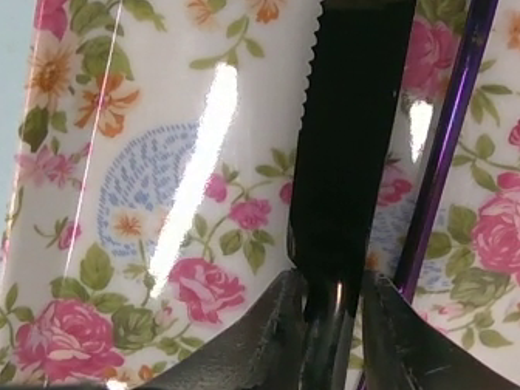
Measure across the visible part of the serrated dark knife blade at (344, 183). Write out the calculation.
Real size ≈ 1.8 cm
Opposite edges: (296, 175), (377, 189)
Apparent size = √((377 - 296)² + (189 - 175)²) = 82 px
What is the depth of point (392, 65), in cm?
12.5
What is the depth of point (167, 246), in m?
0.146
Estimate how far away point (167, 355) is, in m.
0.160
